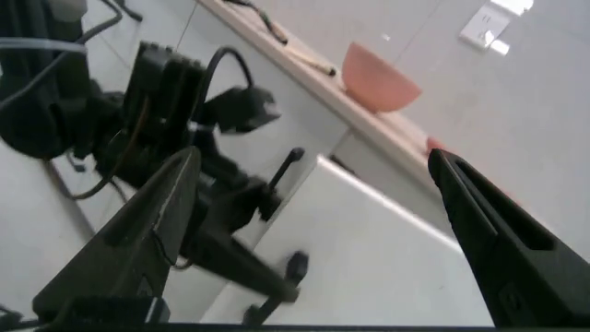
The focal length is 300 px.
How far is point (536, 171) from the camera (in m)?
0.779
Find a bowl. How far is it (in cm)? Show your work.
Location: (380, 78)
Endpoints: (344, 60), (404, 106)
Size in pixels = sqrt((404 - 344)^2 + (106 - 60)^2) = 76 px
Actual size: about 12.4 cm
Depth = focal length * actual size / size in pixels = 300 * 12.4 / 76 = 48.9 cm
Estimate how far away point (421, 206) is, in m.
0.388
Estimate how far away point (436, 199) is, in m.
0.372
